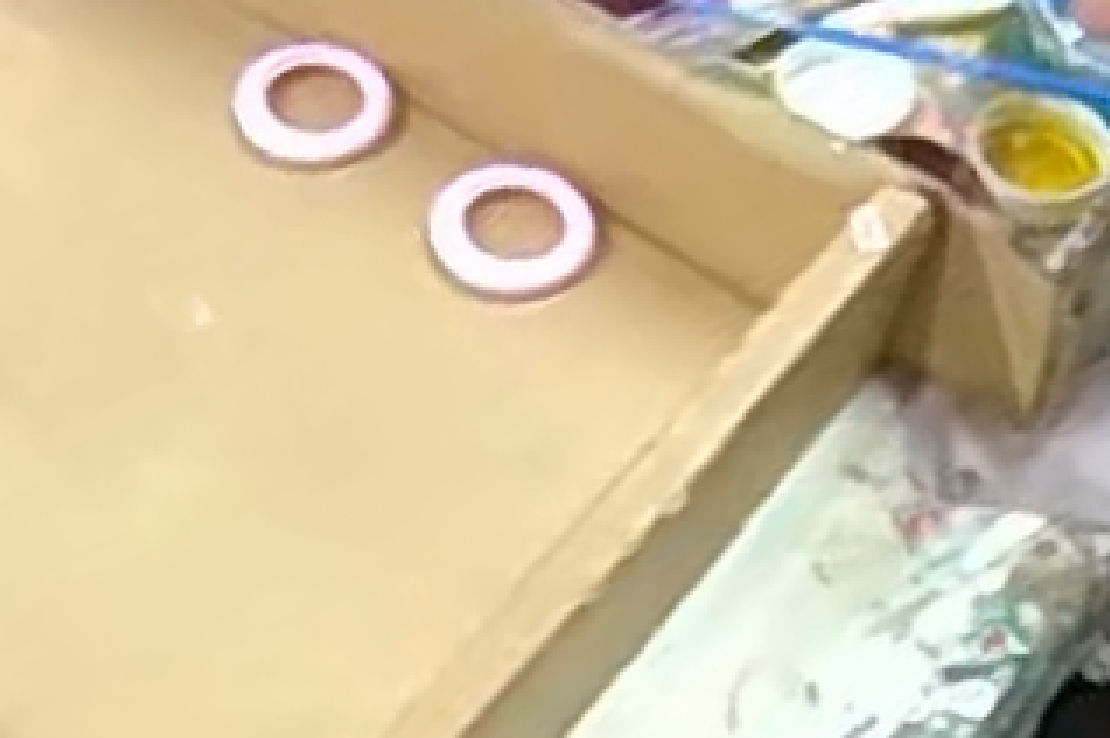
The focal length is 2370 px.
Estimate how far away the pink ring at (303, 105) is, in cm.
56.5
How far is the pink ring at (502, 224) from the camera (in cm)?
54.2
